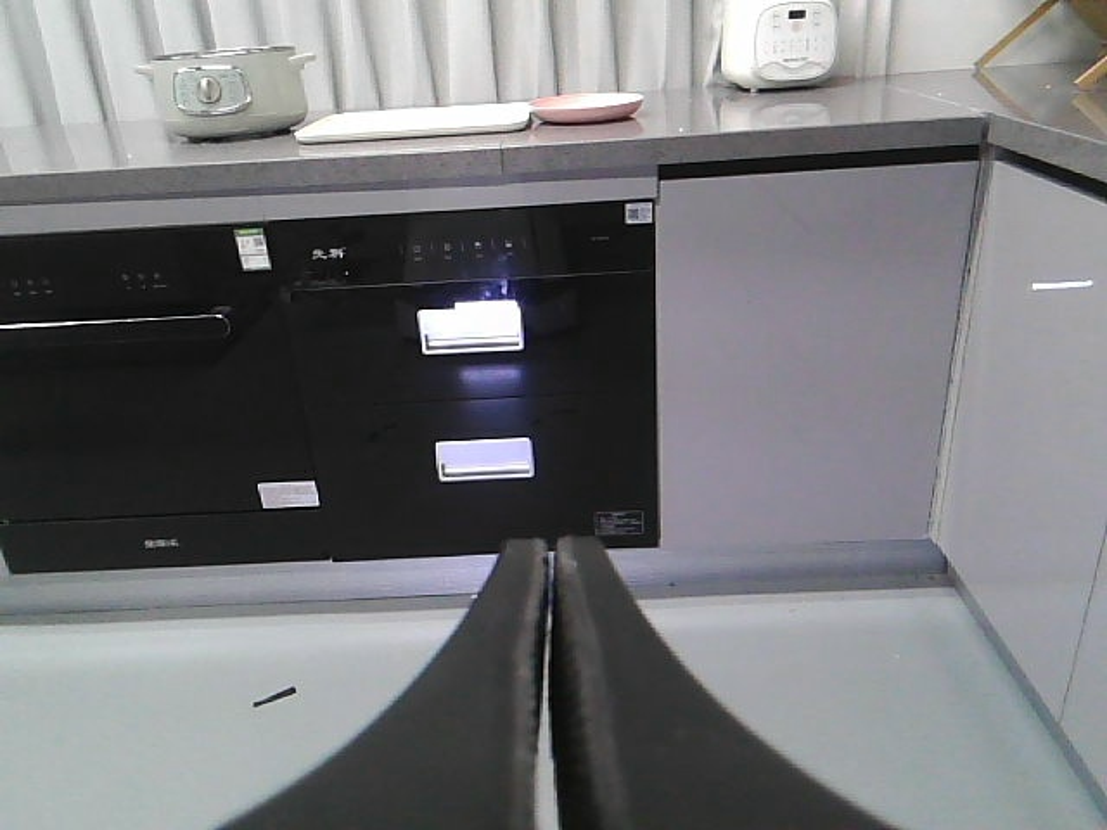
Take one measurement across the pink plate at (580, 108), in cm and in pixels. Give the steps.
True size ≈ 17.5 cm
Opposite edges: (531, 108), (639, 108)
Size in pixels = 639 - 531 = 108 px
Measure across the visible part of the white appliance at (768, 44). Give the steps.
True size ≈ 21.1 cm
Opposite edges: (722, 44), (836, 44)
Size in pixels = 836 - 722 = 114 px
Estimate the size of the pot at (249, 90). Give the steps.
True size ≈ 23.5 cm
Opposite edges: (157, 98), (303, 86)
Size in pixels = √((303 - 157)² + (98 - 86)²) = 146 px
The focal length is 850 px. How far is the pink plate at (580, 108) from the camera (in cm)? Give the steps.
Depth = focal length × true size / size in pixels = 850 × 17.5 / 108 = 137.7 cm
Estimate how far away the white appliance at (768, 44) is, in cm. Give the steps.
Depth = focal length × true size / size in pixels = 850 × 21.1 / 114 = 157.3 cm
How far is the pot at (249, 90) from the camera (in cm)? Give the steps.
Depth = focal length × true size / size in pixels = 850 × 23.5 / 146 = 136.8 cm
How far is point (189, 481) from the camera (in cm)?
148.4
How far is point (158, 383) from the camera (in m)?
1.402
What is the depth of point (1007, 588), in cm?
121.8
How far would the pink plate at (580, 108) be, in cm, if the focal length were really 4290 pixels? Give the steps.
Depth = focal length × true size / size in pixels = 4290 × 17.5 / 108 = 695.1 cm
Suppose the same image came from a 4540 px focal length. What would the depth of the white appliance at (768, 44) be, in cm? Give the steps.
Depth = focal length × true size / size in pixels = 4540 × 21.1 / 114 = 840.3 cm
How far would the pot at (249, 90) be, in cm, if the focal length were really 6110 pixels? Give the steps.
Depth = focal length × true size / size in pixels = 6110 × 23.5 / 146 = 983.5 cm
